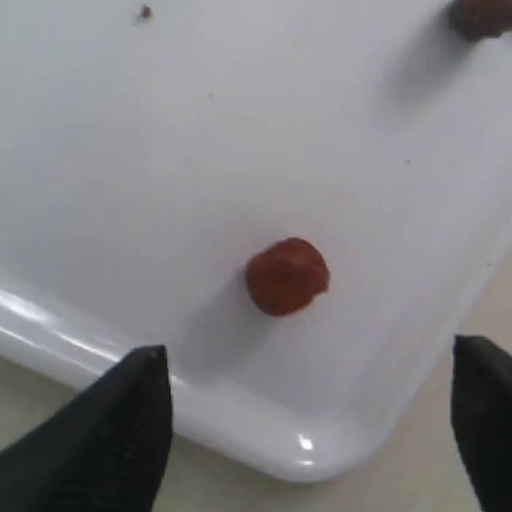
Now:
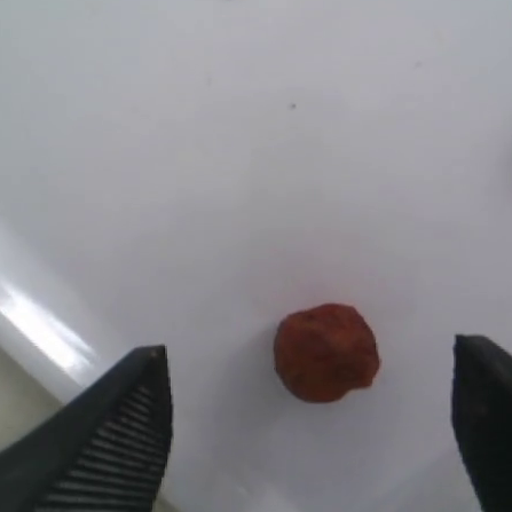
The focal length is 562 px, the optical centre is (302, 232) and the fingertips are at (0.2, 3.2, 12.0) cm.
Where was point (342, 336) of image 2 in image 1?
[300, 256]
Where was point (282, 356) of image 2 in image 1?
[255, 287]
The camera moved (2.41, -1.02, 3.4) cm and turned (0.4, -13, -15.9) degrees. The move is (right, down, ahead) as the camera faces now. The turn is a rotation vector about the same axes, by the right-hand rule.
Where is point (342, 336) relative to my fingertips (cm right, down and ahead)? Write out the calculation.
Match in image 1: (300, 256)
Lens distortion: small
Without the rotation = (300, 256) rotated by (-0.4, 13, 15.9) degrees = (421, 277)
Shift in x = 421 - 342 = 79 px
Pixels from centre = 421 - 302 = 119 px
Depth = (focal length * move right - pixels from centre * move ahead) / shift = (562 * 2.41 - 119 * 3.4) / 79 = (1354.42 - 404.6) / 79 = 949.82 / 79 = 12.0 cm
Right of the camera = (x - centre x) * depth / focal length = (342 - 302) * 12.0 / 562 = 0.9 cm
Down from the camera = (y - centre y) * depth / focal length = (336 - 232) * 12.0 / 562 = 2.2 cm
From the fingertips = (right, down, depth) - fingertips = (0.9, 2.2, 12.0) - (0.2, 3.2, 12.0) = (0.7, -1.0, 0.0) cm
Would closing now pinch that exact spot? yes
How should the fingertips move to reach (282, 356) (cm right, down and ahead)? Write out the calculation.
Match in image 1: (255, 287)
Lens distortion: small
Without the rotation = (255, 287) rotated by (-0.4, 13, 15.9) degrees = (368, 294)
Shift in x = 368 - 282 = 86 px
Pixels from centre = 368 - 302 = 66 px
Depth = (focal length * move right - pixels from centre * move ahead) / shift = (562 * 2.41 - 66 * 3.4) / 86 = (1354.42 - 224.4) / 86 = 1130.02 / 86 = 13.1 cm
Right of the camera = (x - centre x) * depth / focal length = (282 - 302) * 13.1 / 562 = -0.5 cm
Down from the camera = (y - centre y) * depth / focal length = (356 - 232) * 13.1 / 562 = 2.9 cm
From the fingertips = (right, down, depth) - fingertips = (-0.5, 2.9, 13.1) - (0.2, 3.2, 12.0) = (-0.7, -0.3, 1.1) cm
Would closing now pinch that exact spot? maybe
